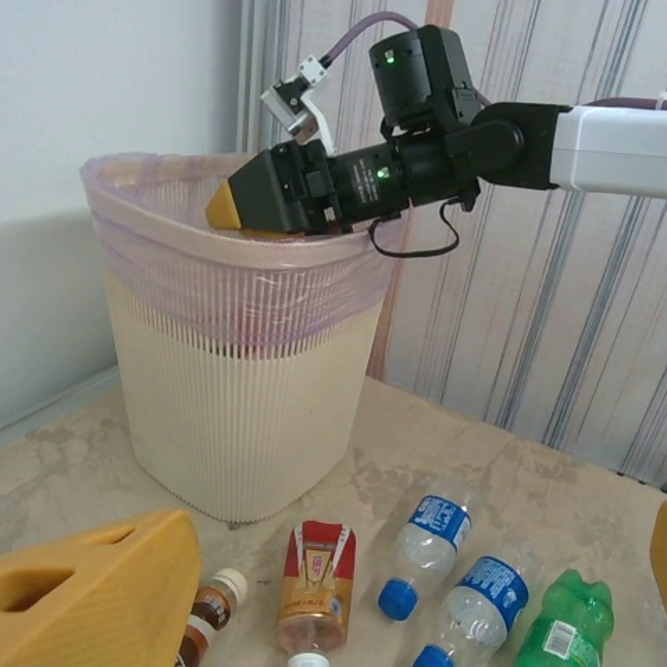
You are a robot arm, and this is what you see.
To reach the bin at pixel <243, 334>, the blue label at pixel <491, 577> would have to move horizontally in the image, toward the left.
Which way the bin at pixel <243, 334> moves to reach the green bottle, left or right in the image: right.
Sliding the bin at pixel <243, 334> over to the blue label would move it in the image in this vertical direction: down.
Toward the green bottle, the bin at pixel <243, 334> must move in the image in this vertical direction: down.
